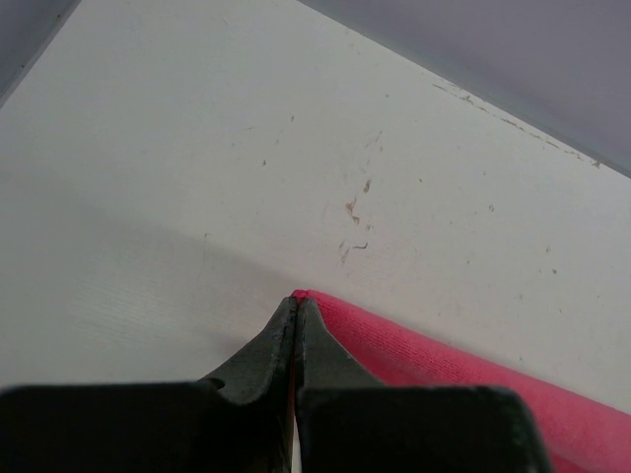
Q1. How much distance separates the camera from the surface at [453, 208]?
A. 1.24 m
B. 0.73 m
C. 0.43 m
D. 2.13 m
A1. C

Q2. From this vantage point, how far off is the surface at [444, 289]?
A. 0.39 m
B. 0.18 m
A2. A

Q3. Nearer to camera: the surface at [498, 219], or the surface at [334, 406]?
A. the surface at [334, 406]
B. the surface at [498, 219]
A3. A

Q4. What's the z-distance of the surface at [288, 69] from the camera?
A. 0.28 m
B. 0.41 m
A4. B

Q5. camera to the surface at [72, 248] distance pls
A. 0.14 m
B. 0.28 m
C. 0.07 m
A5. B

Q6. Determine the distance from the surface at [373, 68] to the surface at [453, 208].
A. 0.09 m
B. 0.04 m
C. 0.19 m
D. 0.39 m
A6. C

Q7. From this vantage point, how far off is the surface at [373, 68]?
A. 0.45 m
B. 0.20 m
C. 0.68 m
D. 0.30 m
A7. A

